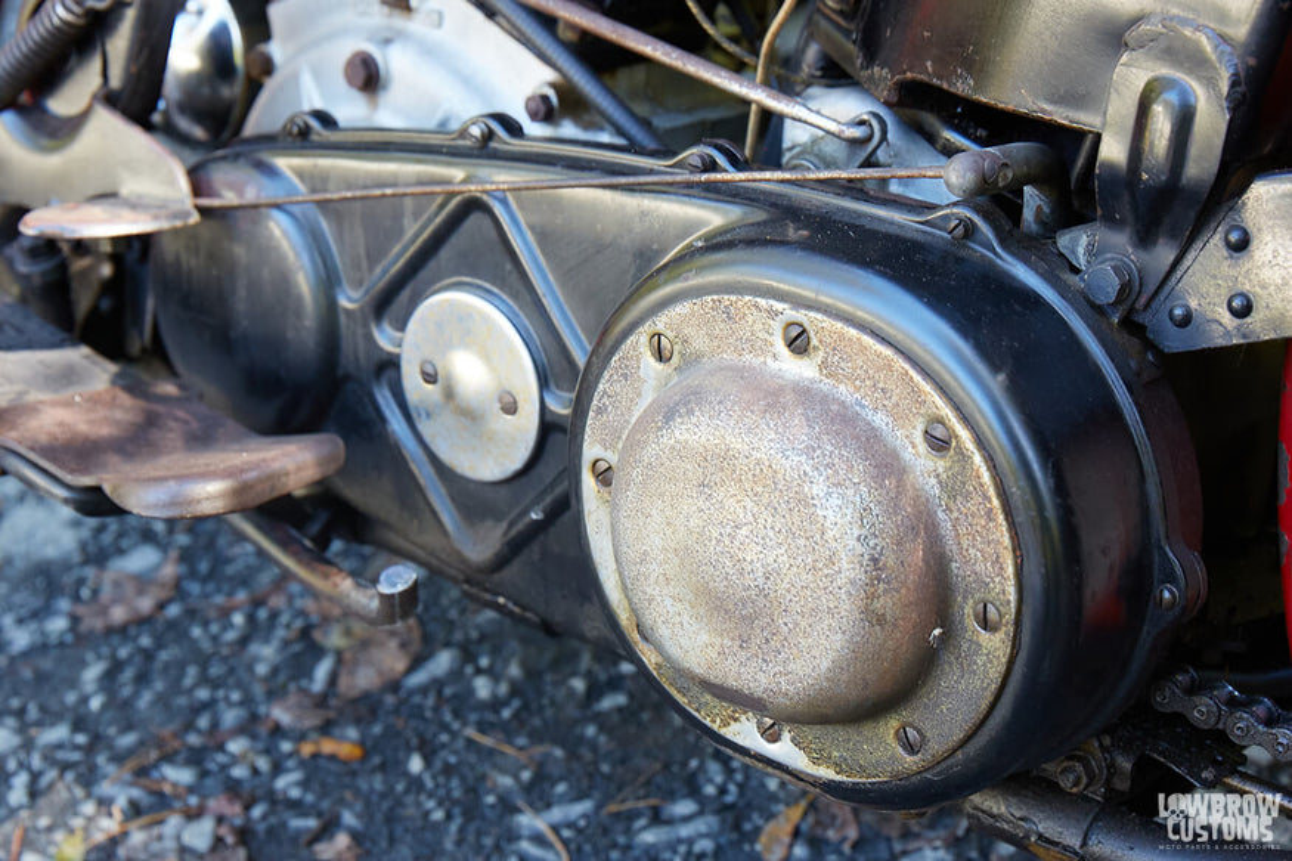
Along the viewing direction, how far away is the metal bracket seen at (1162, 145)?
approx. 780 mm
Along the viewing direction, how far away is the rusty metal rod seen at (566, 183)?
approx. 910 mm
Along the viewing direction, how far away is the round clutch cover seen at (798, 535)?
approx. 815 mm
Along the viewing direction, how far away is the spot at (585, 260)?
approx. 937 mm
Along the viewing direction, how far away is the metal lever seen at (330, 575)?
approx. 1029 mm
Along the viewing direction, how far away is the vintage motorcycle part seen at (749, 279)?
approx. 831 mm
